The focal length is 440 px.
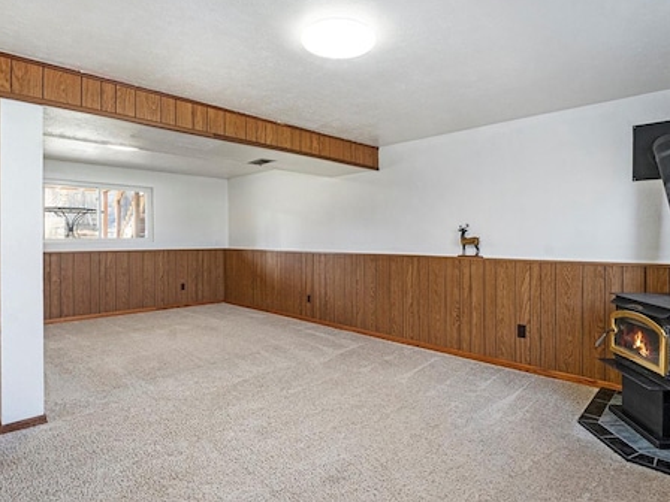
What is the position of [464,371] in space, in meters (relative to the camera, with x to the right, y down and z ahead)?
(1.15, 1.05, 3.88)

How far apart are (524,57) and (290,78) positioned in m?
1.48

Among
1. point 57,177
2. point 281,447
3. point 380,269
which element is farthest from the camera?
point 57,177

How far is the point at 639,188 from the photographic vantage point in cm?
323

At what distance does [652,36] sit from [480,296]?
2560 millimetres

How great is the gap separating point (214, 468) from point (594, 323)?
9.88 feet

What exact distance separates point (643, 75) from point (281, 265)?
489 centimetres

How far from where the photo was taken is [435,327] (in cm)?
460

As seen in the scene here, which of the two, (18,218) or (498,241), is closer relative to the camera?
(18,218)

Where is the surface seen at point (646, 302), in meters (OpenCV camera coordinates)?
(1.83, 0.30, 2.52)

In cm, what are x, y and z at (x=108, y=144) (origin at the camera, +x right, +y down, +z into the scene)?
(-201, -96, 388)

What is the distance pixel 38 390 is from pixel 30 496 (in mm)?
888

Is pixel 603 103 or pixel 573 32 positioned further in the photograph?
pixel 603 103

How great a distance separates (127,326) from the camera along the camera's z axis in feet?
19.0

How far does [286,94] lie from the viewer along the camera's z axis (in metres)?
3.23

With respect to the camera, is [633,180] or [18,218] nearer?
[18,218]

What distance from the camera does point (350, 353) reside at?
4477mm

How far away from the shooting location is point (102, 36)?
2279 mm

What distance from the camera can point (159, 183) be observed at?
7026 millimetres

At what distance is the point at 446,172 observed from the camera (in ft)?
14.6

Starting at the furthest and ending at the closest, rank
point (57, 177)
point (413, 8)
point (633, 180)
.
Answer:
point (57, 177) > point (633, 180) > point (413, 8)

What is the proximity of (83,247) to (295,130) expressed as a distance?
4.05 metres

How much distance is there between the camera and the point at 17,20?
211cm
